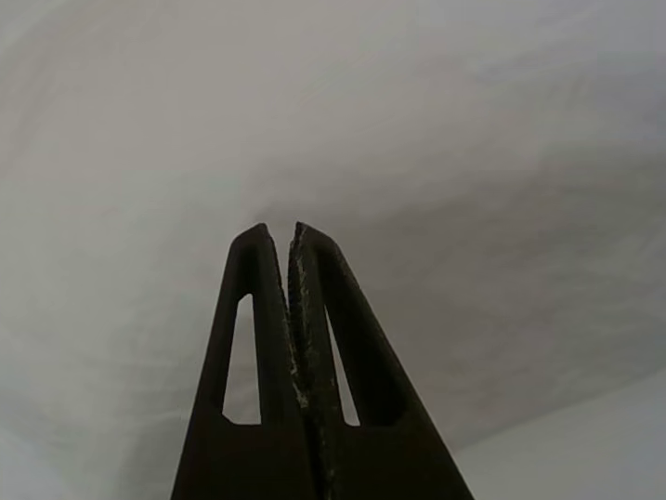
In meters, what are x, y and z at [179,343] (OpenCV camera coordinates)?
(-0.052, 0.031, 0.198)

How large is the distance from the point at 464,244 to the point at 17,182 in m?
0.168

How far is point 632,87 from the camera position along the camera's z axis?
0.185 m

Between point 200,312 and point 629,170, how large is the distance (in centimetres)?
13.7

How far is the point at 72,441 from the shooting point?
211 mm

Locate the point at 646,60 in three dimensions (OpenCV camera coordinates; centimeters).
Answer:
(8.7, -5.3, 18.5)

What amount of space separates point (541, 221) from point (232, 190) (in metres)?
0.096

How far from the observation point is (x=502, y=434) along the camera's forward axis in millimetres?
260

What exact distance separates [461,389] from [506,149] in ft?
0.303

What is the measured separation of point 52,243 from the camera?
0.695ft

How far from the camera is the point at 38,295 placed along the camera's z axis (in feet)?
0.694

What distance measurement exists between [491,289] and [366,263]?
0.043 meters

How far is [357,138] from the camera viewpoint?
0.191m

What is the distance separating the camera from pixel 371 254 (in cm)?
19.6

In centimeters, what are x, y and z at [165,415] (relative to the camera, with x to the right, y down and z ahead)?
(-5.9, 5.8, 20.3)

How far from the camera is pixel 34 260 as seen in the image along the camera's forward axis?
0.700ft

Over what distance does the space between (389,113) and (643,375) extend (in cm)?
13.8

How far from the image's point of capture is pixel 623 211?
0.197m
